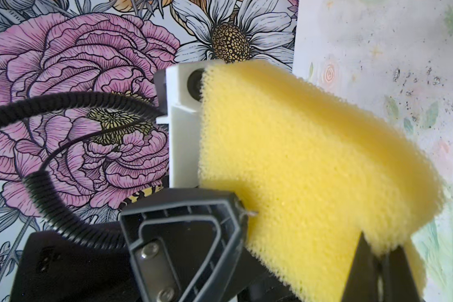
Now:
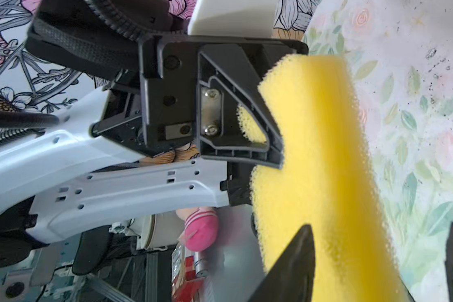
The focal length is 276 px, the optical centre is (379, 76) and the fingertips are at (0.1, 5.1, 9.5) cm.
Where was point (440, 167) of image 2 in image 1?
[446, 181]
